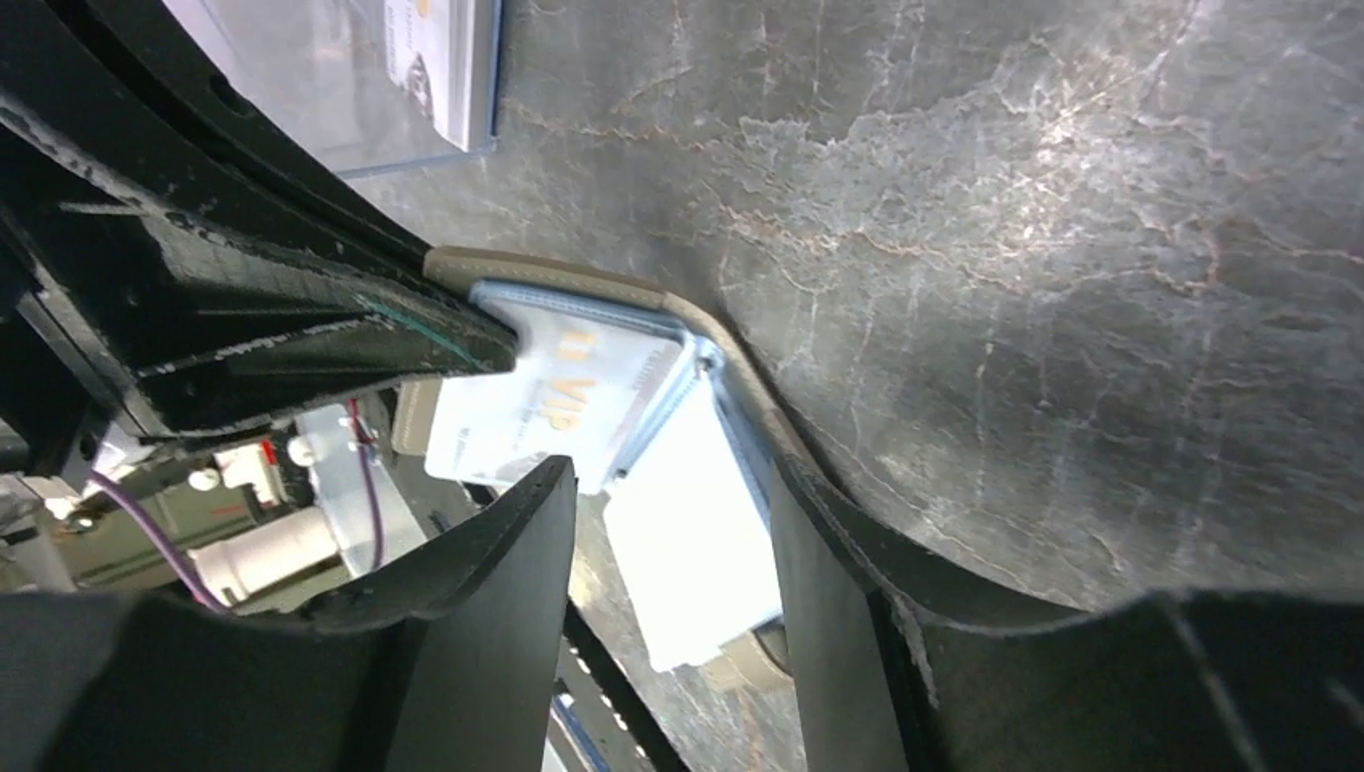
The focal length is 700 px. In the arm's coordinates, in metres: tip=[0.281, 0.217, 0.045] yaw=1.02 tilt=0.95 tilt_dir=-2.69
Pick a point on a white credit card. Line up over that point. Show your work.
White credit card: at (594, 377)
Spot straight below the gripper: (791, 415)
Error right in the image ≈ -0.053 m
Error up in the image ≈ 0.000 m
Image right, in the arm's axes = (cos(yaw), sin(yaw)) = (cos(1.02), sin(1.02)) = (0.523, 0.852)
Image up, in the arm's axes = (-sin(yaw), cos(yaw)) = (-0.852, 0.523)
Move = error right · image right + error up · image up = -0.053 · (0.523, 0.852) + 0.000 · (-0.852, 0.523) = (-0.028, -0.045) m
New position = tip + move = (0.281, 0.217) + (-0.028, -0.045) = (0.253, 0.172) m
Distance to move = √((-0.028)² + (-0.045)²) = 0.053 m
Lined up before moving (within 0.02 m)? 0.053 ≥ 0.02, so no
